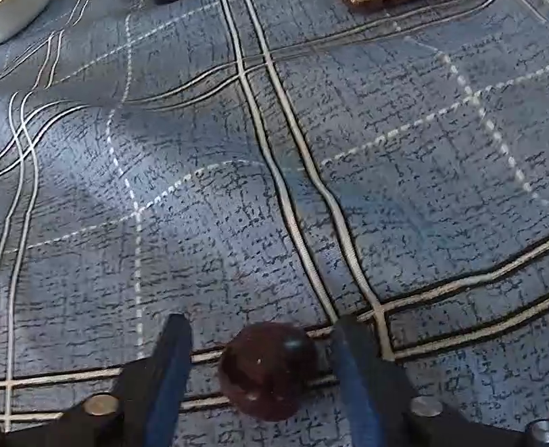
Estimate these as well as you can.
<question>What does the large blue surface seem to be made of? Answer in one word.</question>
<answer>Fabric</answer>
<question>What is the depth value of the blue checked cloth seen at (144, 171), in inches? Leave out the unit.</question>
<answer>6.6</answer>
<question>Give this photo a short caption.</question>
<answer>Gripper around a dark red ball</answer>
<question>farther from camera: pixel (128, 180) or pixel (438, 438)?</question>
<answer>pixel (128, 180)</answer>
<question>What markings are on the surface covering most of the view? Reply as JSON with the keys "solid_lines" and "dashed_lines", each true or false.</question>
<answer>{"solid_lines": true, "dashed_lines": true}</answer>
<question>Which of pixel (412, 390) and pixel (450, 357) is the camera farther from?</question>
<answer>pixel (450, 357)</answer>
